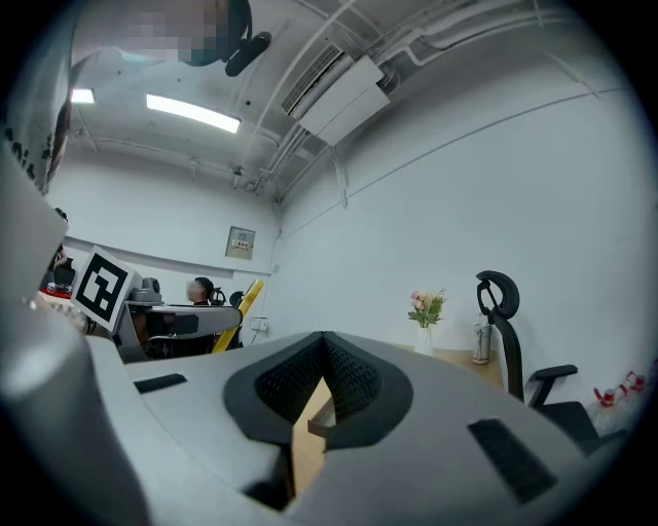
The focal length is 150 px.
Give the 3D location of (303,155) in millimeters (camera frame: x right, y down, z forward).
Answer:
(-315, -1617, 2158)

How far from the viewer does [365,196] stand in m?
1.43

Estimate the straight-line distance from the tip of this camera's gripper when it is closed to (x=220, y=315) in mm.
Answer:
123

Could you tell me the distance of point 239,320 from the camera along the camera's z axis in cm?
17.1

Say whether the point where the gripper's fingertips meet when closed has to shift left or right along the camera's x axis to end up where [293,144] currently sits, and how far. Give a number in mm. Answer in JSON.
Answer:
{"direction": "left", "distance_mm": 424}

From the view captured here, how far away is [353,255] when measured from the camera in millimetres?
1451

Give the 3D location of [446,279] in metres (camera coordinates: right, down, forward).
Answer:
(0.755, 0.132, 0.803)

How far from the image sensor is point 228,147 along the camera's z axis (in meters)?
1.91

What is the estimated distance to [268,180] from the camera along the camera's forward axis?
2.60 metres

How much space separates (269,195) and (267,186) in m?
0.24

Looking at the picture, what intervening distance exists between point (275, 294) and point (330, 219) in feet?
5.78

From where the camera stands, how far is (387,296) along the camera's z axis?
111.3cm

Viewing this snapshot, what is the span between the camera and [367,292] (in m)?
1.26

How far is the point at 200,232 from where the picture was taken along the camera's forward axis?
6.989 ft

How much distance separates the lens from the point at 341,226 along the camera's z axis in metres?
1.63

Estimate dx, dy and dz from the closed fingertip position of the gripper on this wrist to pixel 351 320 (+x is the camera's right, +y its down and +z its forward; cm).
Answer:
(25.3, 50.6, 123.2)

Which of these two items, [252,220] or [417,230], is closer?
[417,230]

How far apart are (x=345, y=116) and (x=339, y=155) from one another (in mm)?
609

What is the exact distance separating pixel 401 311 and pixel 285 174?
2759 mm

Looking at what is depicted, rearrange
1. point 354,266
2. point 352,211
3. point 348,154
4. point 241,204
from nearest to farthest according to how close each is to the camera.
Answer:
point 354,266 < point 352,211 < point 348,154 < point 241,204

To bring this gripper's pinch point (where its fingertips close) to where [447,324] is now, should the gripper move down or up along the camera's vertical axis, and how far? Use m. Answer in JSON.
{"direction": "down", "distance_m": 0.343}

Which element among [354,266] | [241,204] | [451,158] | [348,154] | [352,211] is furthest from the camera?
[241,204]

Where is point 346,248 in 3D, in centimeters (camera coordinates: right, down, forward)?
(22.9, -10.5, 152.4)

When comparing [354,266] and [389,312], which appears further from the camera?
[354,266]

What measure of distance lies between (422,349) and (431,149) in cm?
137.8

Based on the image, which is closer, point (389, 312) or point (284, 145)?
point (389, 312)

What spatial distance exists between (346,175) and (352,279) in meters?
1.23
